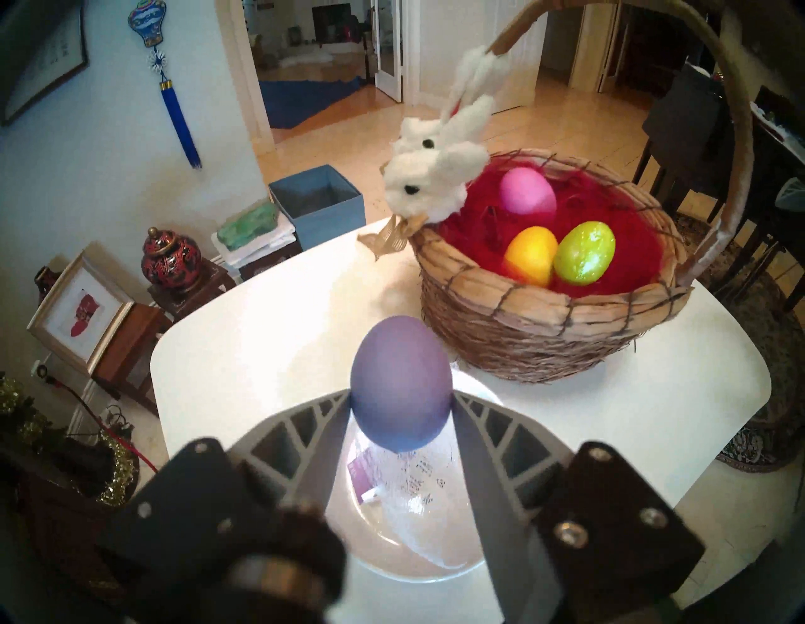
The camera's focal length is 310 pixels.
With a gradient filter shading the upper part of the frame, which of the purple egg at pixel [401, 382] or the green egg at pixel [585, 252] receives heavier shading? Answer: the green egg
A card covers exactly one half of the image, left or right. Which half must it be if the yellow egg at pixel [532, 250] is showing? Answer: left
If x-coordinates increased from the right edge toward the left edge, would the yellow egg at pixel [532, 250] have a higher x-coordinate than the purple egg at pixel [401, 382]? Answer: no
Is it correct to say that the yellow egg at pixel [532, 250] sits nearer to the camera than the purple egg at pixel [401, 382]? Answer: no
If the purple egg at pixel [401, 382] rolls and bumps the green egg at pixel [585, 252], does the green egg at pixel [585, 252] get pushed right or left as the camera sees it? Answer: right
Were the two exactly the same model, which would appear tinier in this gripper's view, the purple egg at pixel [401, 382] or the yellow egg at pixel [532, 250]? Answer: the yellow egg
